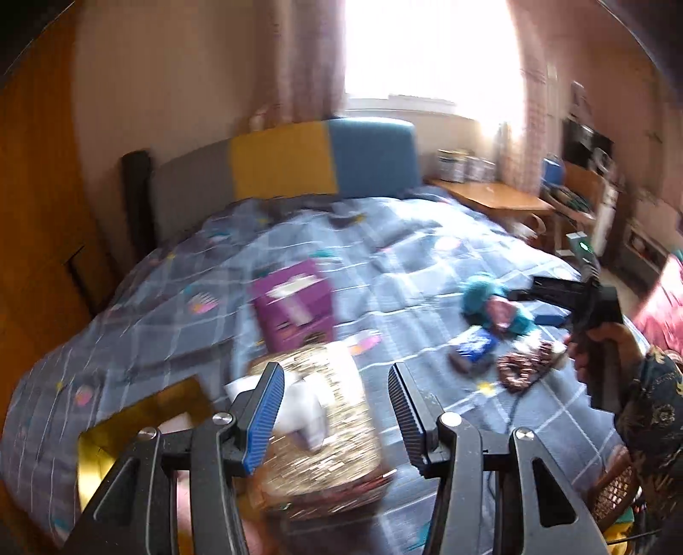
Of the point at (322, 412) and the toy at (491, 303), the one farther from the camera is the toy at (491, 303).
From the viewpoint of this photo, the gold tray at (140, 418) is 0.290 meters away.
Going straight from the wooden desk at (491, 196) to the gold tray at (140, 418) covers 1.406 meters.
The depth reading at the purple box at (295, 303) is 0.305 meters.
